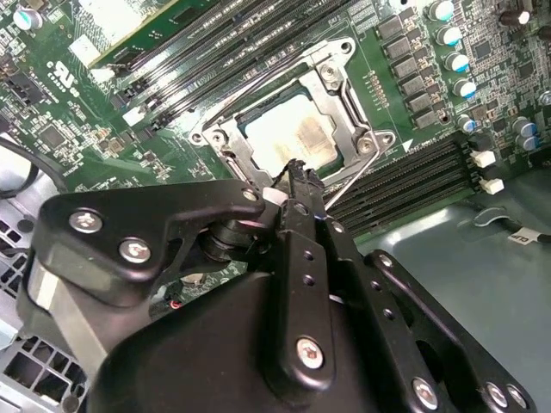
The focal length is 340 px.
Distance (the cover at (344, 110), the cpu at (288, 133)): 3 centimeters.
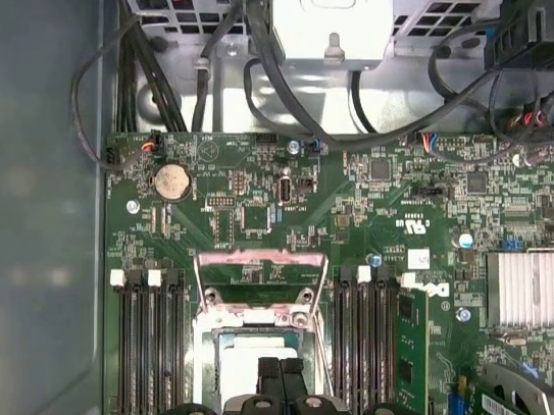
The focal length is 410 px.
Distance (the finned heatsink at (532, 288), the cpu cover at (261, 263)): 16 centimeters.
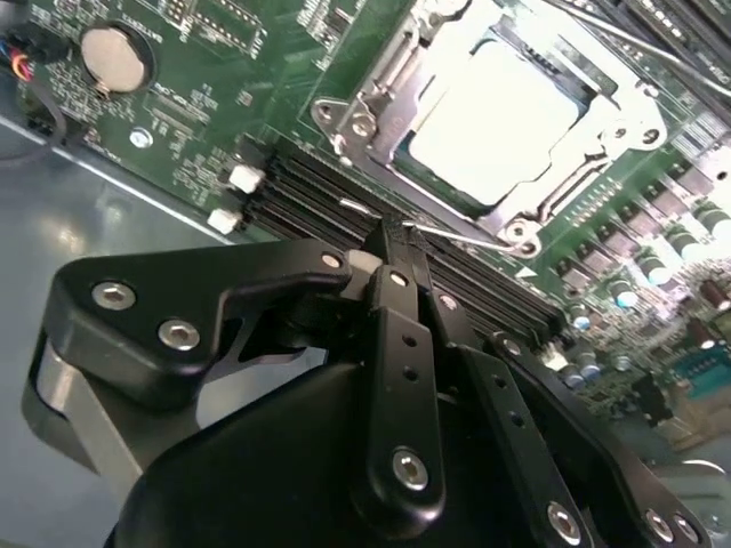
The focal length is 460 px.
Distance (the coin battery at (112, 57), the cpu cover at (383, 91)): 9 centimeters.
